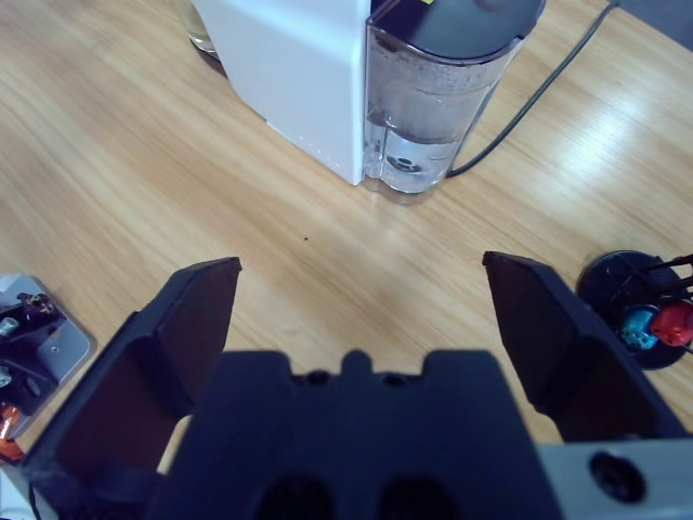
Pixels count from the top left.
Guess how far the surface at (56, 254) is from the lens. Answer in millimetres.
311
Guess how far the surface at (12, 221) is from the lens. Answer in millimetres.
320
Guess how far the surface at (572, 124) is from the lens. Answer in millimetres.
349
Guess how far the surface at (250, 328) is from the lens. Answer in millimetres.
293
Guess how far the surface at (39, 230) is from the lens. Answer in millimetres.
318
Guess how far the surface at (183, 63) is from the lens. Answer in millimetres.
371
